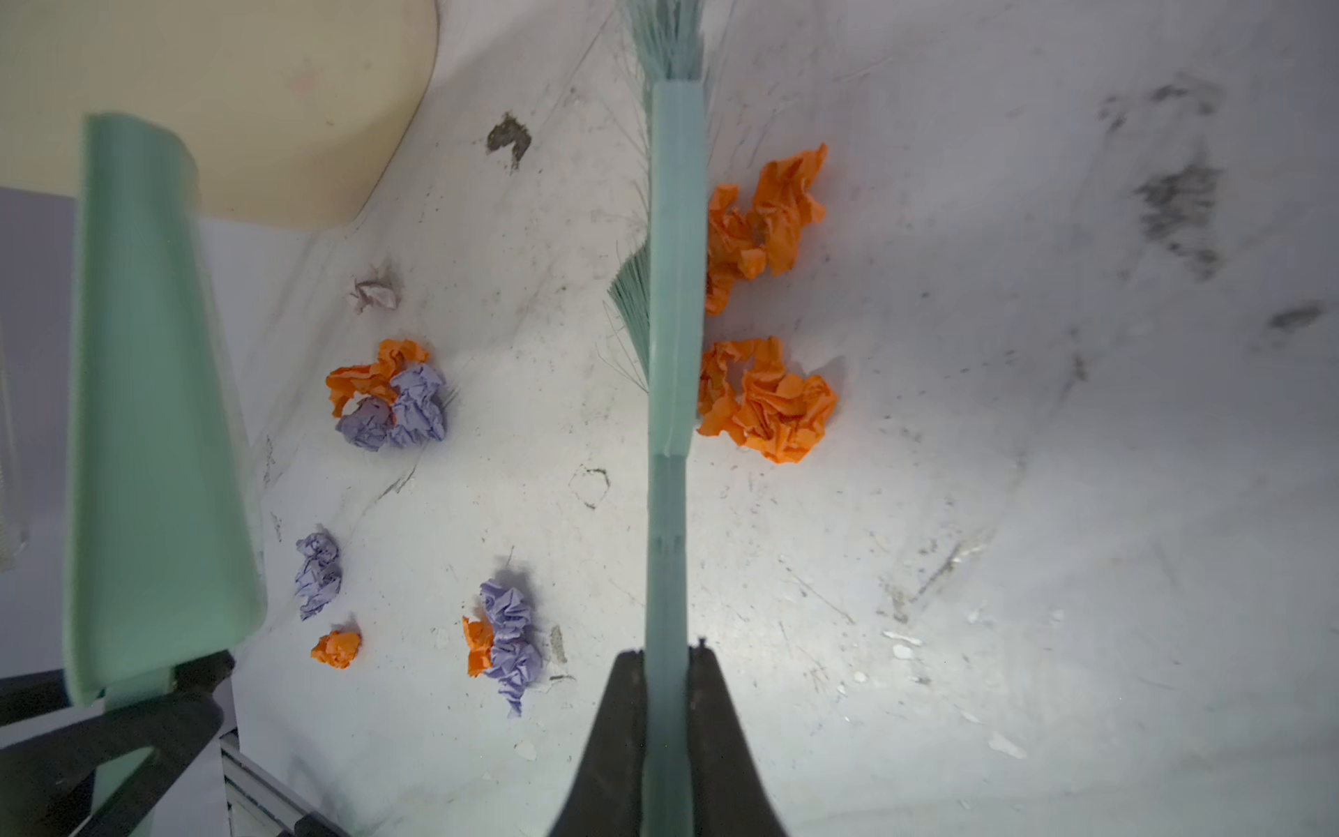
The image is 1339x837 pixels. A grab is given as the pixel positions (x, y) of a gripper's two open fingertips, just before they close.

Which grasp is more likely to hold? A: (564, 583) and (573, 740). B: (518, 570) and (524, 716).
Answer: B

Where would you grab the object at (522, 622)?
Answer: [[504, 555], [540, 727]]

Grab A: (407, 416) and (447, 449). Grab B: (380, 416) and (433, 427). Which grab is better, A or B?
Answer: A

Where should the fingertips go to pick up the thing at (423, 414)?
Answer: [[411, 338], [440, 474]]

